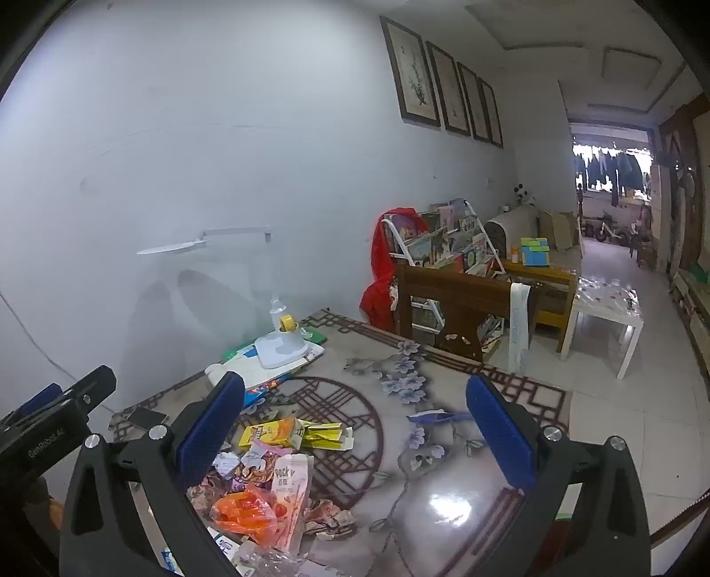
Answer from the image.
Q: What's the range from the camera to point (479, 130)?
1) 987 mm 2) 1905 mm 3) 511 mm 4) 3677 mm
A: 2)
Q: In this picture, how far from the camera is point (518, 273)?
1) 3440 mm 2) 2364 mm 3) 1625 mm 4) 5004 mm
A: 3)
Q: Depth to point (288, 510), please.
1) 295 mm 2) 577 mm
A: 1)
Q: What depth does the camera see point (201, 416) at?
1) 138 mm 2) 78 mm
A: 2)
Q: depth check: point (397, 395) beyond point (470, 225)?
1) No 2) Yes
A: 1)
